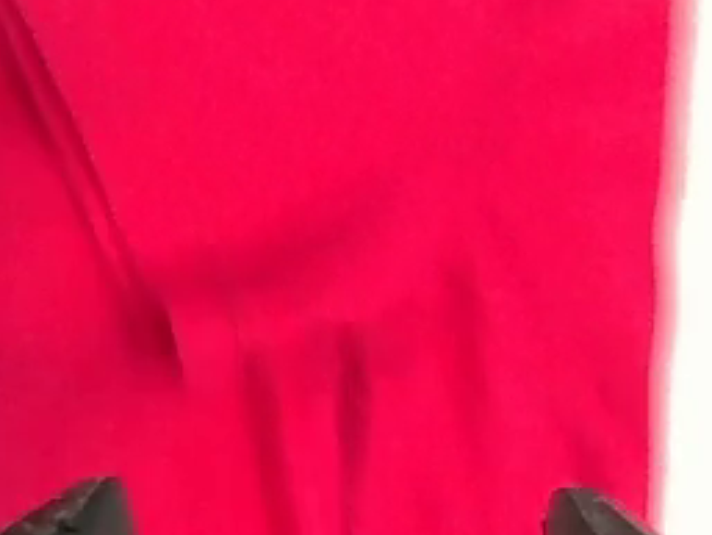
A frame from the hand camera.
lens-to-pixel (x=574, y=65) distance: 328 mm
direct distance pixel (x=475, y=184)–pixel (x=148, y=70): 98 mm
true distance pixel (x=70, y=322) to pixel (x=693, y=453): 222 mm
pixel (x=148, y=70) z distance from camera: 274 mm
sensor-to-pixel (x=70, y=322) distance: 277 mm
